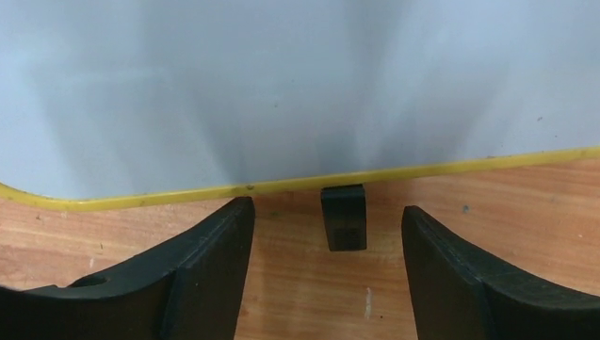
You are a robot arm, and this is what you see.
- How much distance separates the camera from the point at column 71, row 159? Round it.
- about 0.12 metres
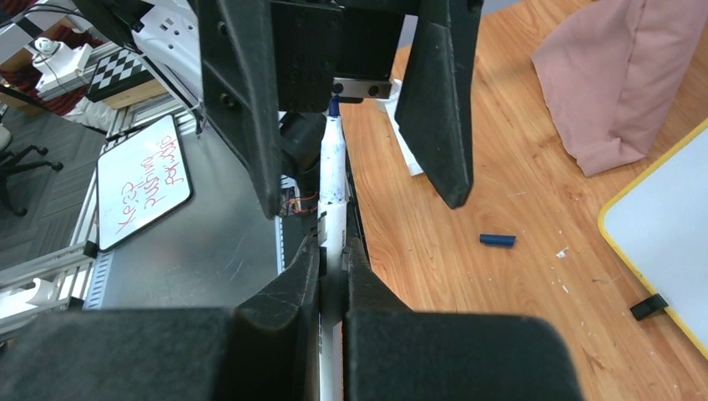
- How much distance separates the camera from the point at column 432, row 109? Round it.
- about 0.15 metres
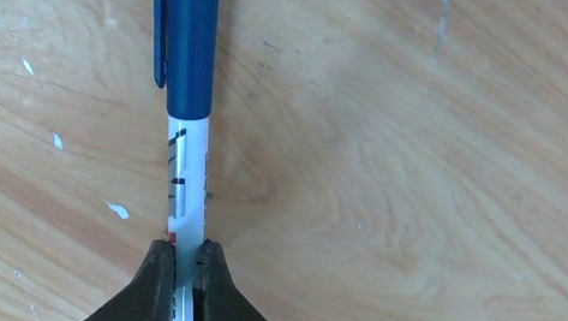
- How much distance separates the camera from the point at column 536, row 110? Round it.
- about 0.15 metres
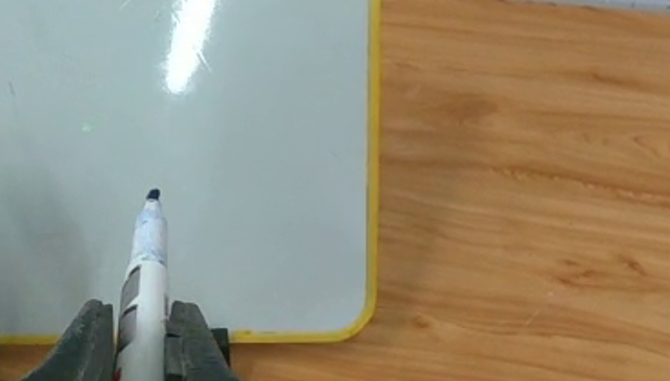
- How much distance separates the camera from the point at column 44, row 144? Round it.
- about 0.40 metres
